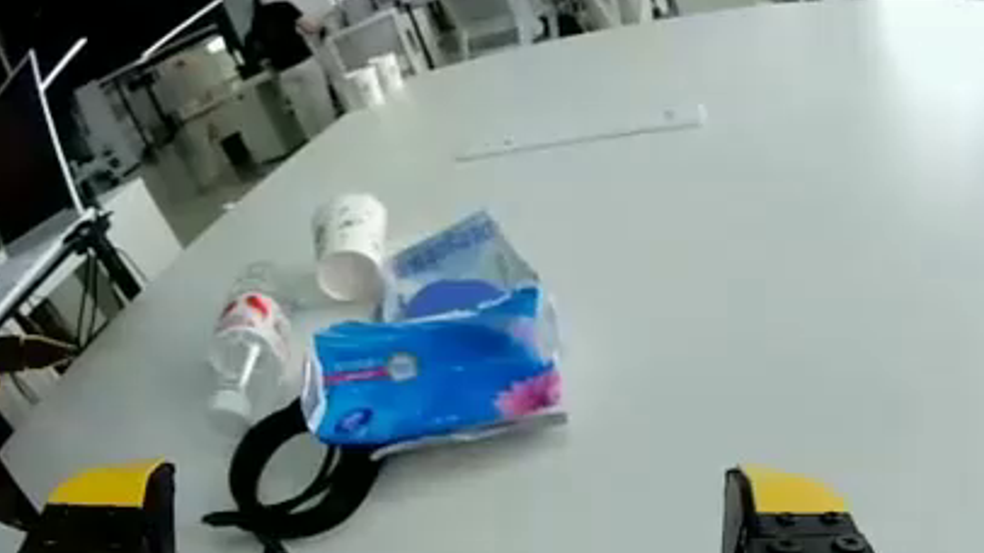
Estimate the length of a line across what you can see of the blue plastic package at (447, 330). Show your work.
Actual span ≈ 13.6 cm
Edges: (308, 365), (548, 305)
Span in pixels = √((548 − 308)² + (365 − 305)²) = 247 px
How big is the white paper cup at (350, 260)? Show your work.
Actual span ≈ 9.4 cm
Edges: (350, 195), (350, 299)
Span in pixels = 299 − 195 = 104 px
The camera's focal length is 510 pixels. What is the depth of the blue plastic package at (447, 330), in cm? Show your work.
Depth = focal length × actual span / span in pixels = 510 × 13.6 / 247 = 28.1 cm
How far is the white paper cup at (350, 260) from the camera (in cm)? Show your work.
Depth = focal length × actual span / span in pixels = 510 × 9.4 / 104 = 46.1 cm
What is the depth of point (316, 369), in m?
0.271
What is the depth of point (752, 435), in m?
0.199
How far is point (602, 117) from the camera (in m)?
0.582
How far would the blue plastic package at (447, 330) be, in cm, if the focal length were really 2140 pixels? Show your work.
Depth = focal length × actual span / span in pixels = 2140 × 13.6 / 247 = 117.8 cm
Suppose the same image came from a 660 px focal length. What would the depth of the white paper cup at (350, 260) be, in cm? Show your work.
Depth = focal length × actual span / span in pixels = 660 × 9.4 / 104 = 59.7 cm
